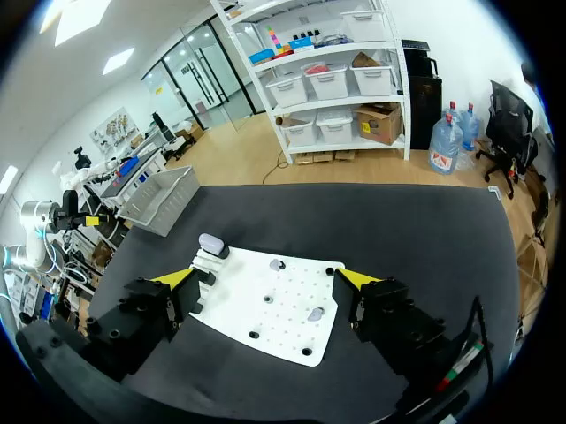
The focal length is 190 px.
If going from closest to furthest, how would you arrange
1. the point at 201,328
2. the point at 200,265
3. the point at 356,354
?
the point at 356,354, the point at 201,328, the point at 200,265

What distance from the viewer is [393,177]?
48.35 inches

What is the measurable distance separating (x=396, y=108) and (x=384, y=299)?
1.608 meters

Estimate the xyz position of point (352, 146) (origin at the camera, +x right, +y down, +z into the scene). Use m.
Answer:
(0.681, -0.508, 1.432)

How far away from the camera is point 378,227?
27.5 cm

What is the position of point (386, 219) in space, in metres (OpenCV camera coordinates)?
(0.196, 0.023, 0.277)

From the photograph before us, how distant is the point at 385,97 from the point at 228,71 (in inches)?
117.62

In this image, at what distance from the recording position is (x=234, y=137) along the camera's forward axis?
9.386 feet

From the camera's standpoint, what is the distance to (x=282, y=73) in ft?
4.973

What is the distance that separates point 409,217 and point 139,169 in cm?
178.6

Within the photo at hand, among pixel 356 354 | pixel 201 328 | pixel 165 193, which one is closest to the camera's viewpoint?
pixel 356 354

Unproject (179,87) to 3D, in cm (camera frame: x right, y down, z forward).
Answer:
(-204.7, -264.8, 316.8)

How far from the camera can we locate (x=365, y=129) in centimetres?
131.9

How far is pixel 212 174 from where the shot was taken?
2267mm

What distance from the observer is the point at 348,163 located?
1519mm

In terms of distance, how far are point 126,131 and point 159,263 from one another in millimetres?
4254

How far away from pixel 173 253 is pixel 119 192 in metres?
1.279

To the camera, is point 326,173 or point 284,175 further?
point 284,175

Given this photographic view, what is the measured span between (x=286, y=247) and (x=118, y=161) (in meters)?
1.853

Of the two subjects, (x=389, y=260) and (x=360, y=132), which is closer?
(x=389, y=260)

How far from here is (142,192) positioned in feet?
2.176

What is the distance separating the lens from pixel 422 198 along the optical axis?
0.879 ft

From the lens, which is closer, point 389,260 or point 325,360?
point 325,360
